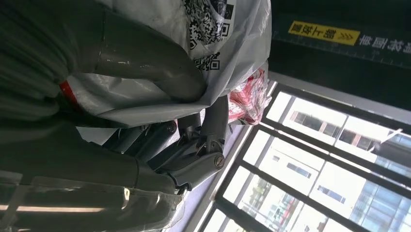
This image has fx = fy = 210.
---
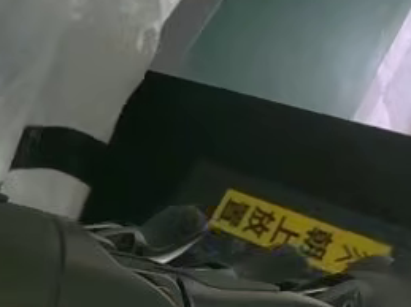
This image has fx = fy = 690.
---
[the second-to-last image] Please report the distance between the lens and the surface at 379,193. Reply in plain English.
Its depth is about 7.4 ft.
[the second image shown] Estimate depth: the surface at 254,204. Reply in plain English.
About 1.1 ft from the camera.
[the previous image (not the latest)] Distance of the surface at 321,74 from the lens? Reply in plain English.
Approximately 0.9 ft.
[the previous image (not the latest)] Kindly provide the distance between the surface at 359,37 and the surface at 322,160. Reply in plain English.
They're about 9.0 ft apart.
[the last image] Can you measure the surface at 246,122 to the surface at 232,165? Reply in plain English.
Just about 0.1 ft.
